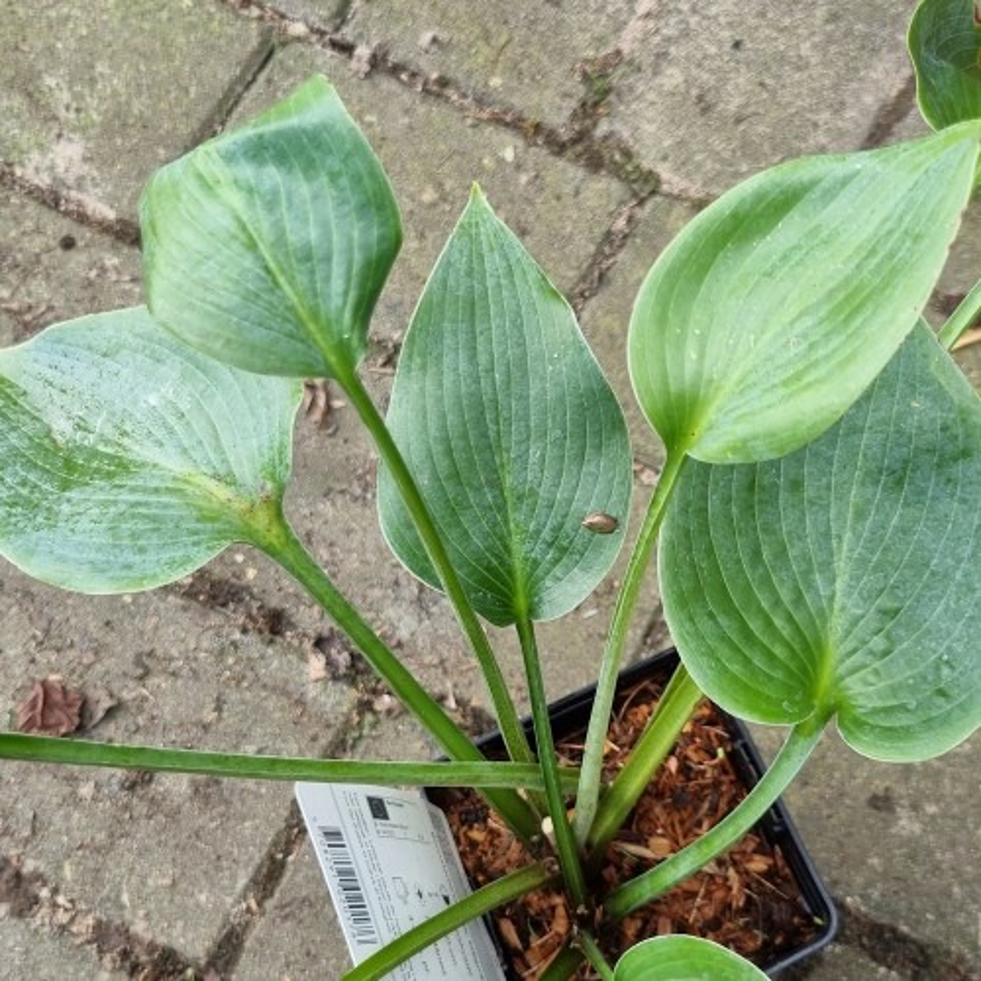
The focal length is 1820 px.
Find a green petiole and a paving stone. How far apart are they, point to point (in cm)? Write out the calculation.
Green petiole: pixel (444, 567), depth ≈ 58.7 cm
Paving stone: pixel (450, 175), depth ≈ 96.4 cm
Difference in the image plane ≈ 19.1 cm
Depth difference = 96.4 − 58.7 = 37.7 cm
Distance = √(difference in the image plane² + depth difference²) = √(19.1² + 37.7²) = 42.3 cm
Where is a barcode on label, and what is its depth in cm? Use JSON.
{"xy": [348, 885], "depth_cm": 60.1}
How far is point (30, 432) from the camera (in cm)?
62.5
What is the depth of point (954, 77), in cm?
67.7
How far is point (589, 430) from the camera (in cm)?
62.2
